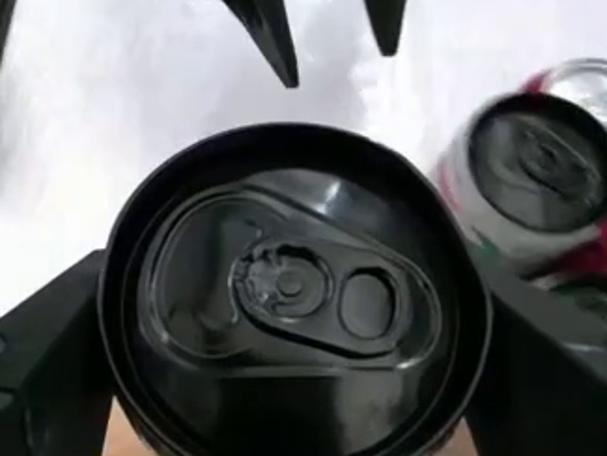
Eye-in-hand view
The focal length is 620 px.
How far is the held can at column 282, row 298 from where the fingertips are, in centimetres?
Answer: The held can at column 282, row 298 is 1.8 centimetres away.
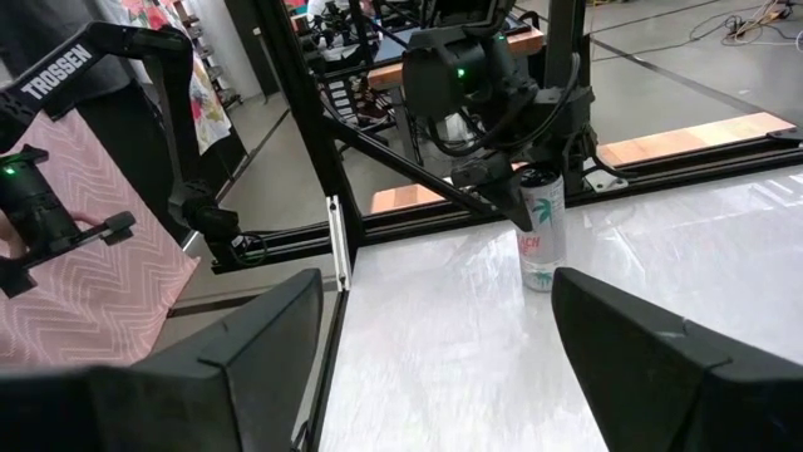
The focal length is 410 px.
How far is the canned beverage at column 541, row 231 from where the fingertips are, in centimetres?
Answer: The canned beverage at column 541, row 231 is 39.4 centimetres away.
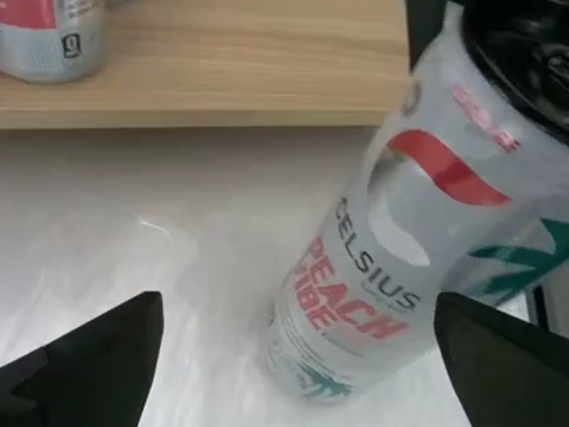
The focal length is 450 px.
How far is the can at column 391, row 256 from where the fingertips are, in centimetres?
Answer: The can at column 391, row 256 is 3.1 centimetres away.
